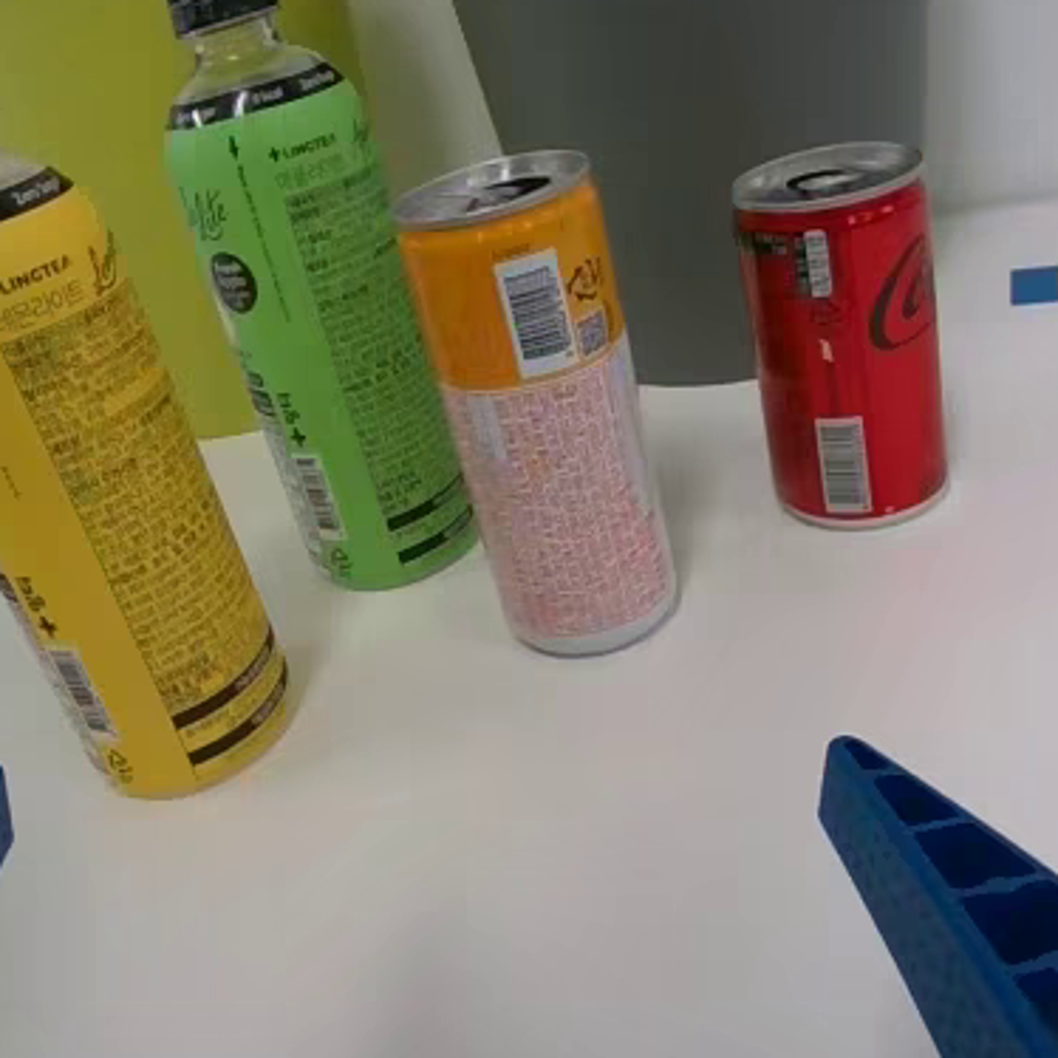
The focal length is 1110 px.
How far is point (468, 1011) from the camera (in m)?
0.228
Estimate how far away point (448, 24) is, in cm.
58.3
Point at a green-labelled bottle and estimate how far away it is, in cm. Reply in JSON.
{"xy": [281, 190], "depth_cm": 31.7}
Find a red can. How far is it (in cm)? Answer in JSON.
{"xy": [838, 284], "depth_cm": 29.8}
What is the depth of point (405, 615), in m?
0.361
